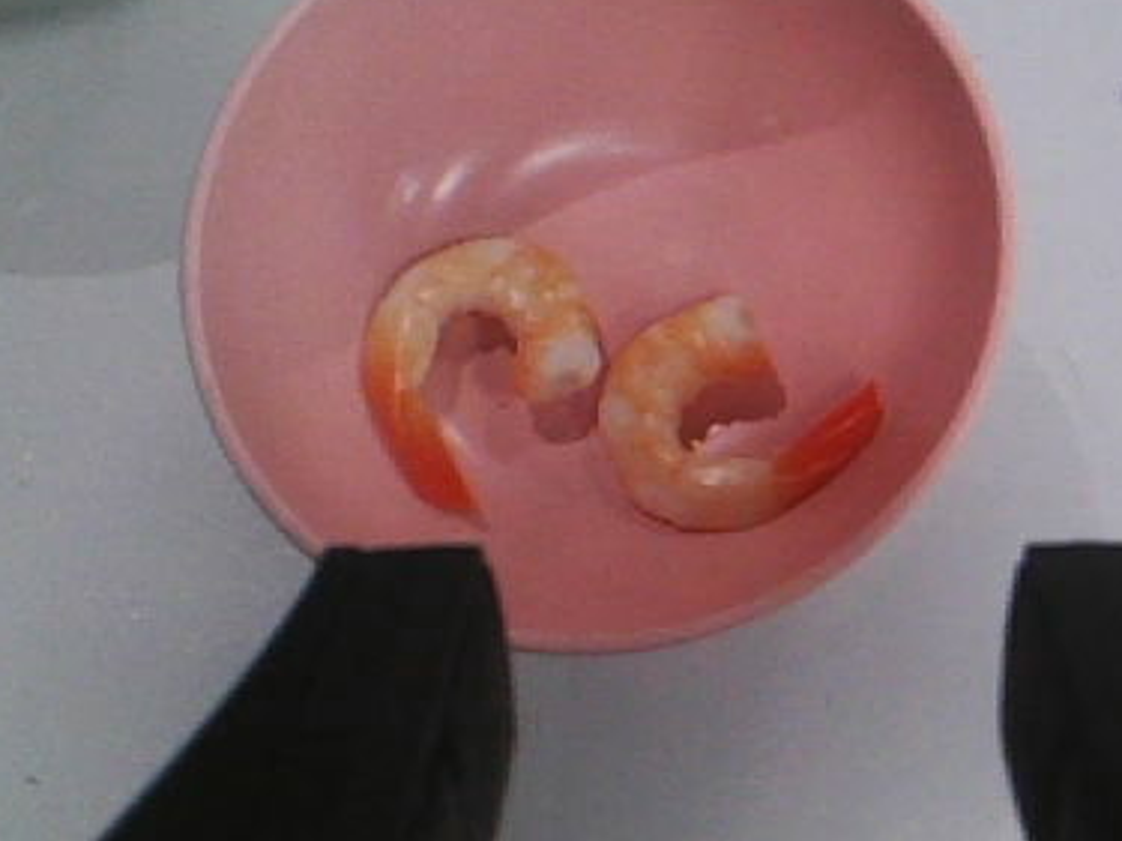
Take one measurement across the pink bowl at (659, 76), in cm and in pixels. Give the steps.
Actual size: about 13.1 cm
Edge pixels: (235, 88), (968, 413)
Size in pixels = sqrt((968 - 235)^2 + (413 - 88)^2) = 802 px
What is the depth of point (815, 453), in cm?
25.6
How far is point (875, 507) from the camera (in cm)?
22.4
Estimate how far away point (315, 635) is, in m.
0.095
